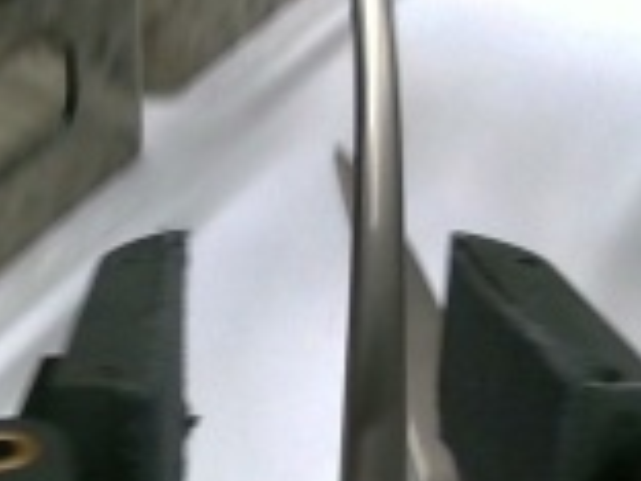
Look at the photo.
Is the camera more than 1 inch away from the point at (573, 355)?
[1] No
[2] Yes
2
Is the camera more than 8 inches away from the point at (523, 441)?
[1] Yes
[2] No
2
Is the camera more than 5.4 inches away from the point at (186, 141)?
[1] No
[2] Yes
2
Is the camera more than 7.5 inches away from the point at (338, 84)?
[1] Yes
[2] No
1
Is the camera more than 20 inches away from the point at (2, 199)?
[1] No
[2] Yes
1
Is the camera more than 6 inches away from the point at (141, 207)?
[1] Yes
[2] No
1
